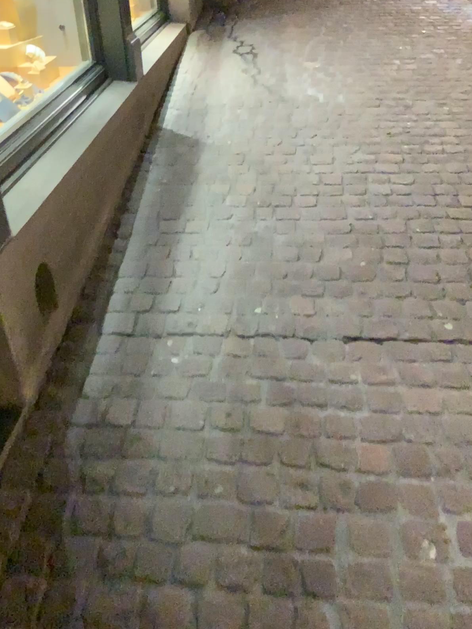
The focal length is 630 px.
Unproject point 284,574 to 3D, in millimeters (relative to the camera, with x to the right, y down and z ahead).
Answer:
(103, 553, 1357)

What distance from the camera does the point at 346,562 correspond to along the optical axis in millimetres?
1376

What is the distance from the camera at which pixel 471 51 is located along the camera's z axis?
4.34m

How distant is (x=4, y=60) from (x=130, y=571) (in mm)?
2383

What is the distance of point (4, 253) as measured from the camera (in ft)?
5.34

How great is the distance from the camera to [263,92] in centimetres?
379

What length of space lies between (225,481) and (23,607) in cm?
52

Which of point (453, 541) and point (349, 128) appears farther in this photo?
point (349, 128)

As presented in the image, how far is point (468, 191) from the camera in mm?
2707

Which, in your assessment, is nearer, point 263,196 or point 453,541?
point 453,541

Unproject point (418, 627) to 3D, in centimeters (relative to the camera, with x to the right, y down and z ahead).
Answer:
(36, 61, 126)

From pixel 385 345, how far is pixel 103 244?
118 cm

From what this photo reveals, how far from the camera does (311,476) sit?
61.6 inches

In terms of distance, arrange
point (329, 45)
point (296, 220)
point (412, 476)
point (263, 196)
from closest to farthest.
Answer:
point (412, 476), point (296, 220), point (263, 196), point (329, 45)

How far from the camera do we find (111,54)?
3070 mm

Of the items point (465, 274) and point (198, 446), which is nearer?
point (198, 446)

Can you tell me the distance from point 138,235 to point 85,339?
2.10 feet

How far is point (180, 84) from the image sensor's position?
156 inches

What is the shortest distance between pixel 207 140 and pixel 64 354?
1663mm

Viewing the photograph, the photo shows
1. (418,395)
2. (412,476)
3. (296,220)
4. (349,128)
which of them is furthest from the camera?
(349,128)

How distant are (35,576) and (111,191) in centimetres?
172

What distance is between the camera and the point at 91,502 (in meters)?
1.52

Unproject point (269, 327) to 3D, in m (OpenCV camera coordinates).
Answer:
(0.11, 0.04, 2.04)
